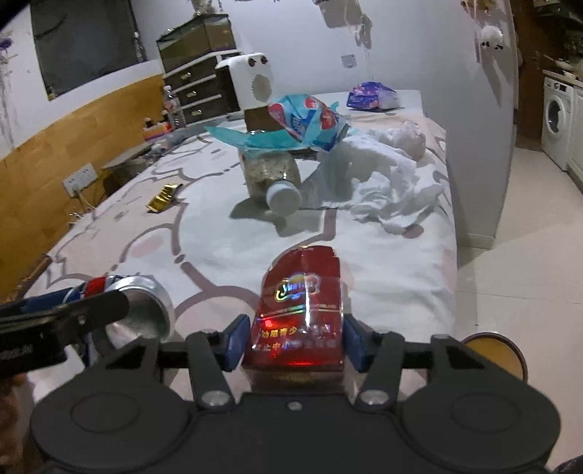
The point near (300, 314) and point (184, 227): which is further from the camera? point (184, 227)
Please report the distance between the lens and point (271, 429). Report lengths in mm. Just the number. 47
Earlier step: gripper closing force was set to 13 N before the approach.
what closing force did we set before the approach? The closing force was set to 13 N.
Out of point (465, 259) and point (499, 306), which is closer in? point (499, 306)
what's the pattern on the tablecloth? Dark curving swirls on white
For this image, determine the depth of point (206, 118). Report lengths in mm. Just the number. 1023
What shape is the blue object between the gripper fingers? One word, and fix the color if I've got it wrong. Red
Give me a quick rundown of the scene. A dark gripper is positioned at a long table with a white patterned cloth, with a shiny red object right at its fingers. Further along are a can-like item, crumpled white material, teal wrapping and other clutter. The room has light walls and floor, with what looks like a front-loading washer off to the right.
